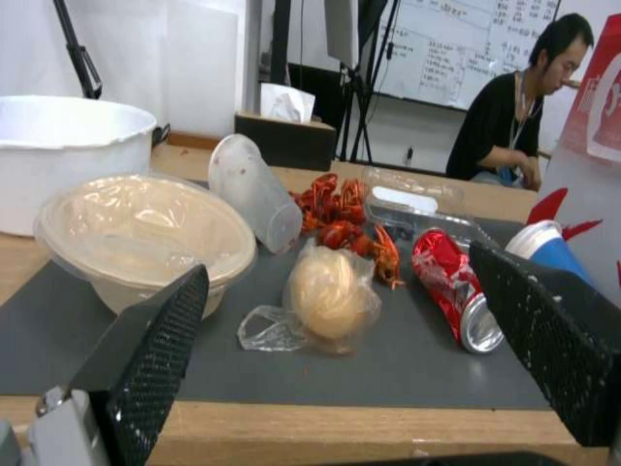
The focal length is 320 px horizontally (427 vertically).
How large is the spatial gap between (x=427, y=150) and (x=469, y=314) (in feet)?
9.310

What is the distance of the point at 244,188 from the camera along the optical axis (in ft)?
1.378

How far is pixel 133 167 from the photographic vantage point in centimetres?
40.4

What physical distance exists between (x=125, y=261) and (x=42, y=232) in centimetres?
6.9

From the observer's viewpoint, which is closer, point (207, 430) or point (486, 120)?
point (207, 430)

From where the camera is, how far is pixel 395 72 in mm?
2451

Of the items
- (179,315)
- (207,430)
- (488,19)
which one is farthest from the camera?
(488,19)

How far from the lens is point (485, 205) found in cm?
74.8

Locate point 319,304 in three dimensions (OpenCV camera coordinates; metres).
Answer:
(0.009, 0.046, 0.282)

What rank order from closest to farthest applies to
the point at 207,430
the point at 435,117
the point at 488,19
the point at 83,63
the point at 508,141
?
the point at 207,430, the point at 83,63, the point at 508,141, the point at 488,19, the point at 435,117

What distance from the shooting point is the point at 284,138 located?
704mm

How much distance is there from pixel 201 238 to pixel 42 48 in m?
0.661

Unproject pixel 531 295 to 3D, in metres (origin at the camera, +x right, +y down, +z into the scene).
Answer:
(0.061, 0.012, 0.086)

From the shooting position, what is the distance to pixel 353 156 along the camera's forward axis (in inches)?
98.74

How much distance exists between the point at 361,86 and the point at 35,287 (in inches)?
75.45

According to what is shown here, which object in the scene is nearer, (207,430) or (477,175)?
(207,430)

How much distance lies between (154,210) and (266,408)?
0.215 m

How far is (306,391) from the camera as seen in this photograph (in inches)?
10.04

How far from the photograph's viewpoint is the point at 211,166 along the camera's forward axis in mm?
455

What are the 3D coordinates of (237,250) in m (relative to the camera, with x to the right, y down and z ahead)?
(-0.066, 0.009, 0.286)

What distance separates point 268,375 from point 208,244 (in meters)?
0.121

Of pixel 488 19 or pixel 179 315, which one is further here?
pixel 488 19

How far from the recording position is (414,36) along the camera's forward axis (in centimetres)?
238.1
